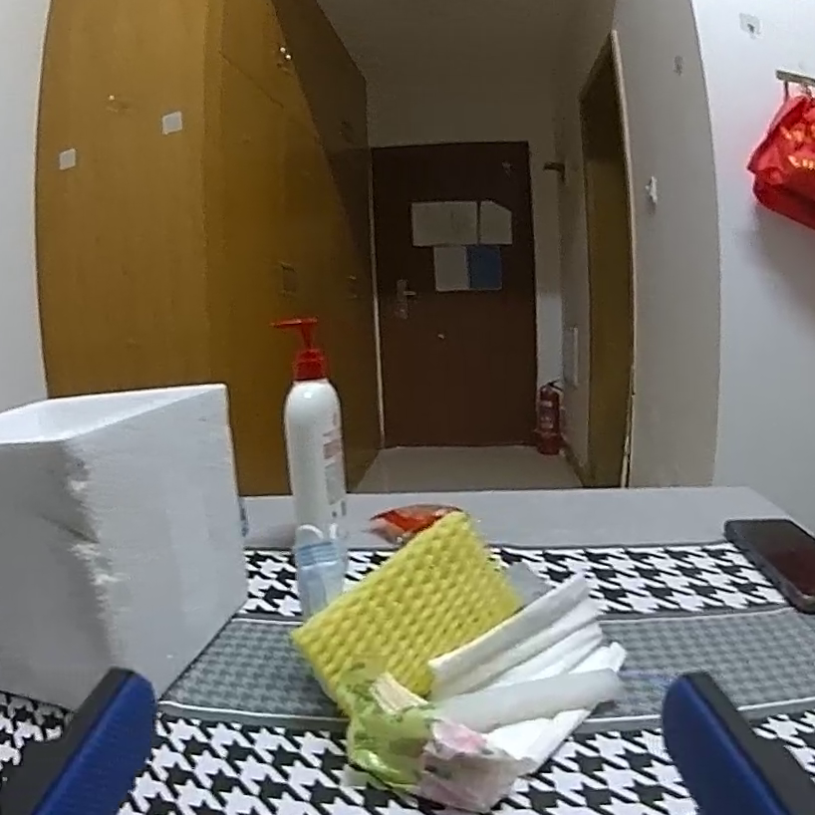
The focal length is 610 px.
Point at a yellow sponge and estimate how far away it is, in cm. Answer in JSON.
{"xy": [436, 592], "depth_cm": 31.3}
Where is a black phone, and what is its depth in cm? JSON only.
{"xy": [813, 578], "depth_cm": 38.8}
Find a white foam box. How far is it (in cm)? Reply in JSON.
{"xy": [77, 546], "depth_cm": 26.6}
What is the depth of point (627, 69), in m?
1.651
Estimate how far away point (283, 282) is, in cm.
208.0
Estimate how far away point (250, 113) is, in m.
1.625
